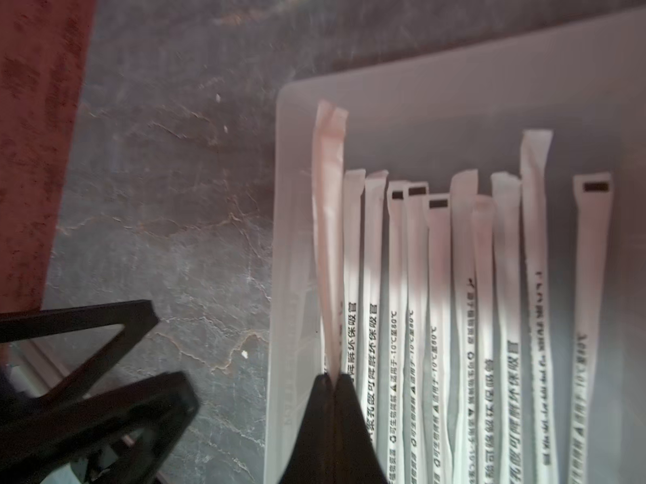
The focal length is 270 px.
Input: Camera-wise, the spot at pixel (24, 266) or the spot at pixel (439, 424), which is closer?
Output: spot at pixel (439, 424)
Input: How far is the boxed straws at (506, 293) from me, looking through this camera? Use inches. Number only.
Output: 5.8
Input: Let me know the depth of the spot at pixel (144, 78). Use inches. Number only.
Output: 12.3
Input: Please compute the straight-line distance between the spot at pixel (177, 139) and the spot at pixel (559, 261). Use inches. Number only.
Output: 13.0
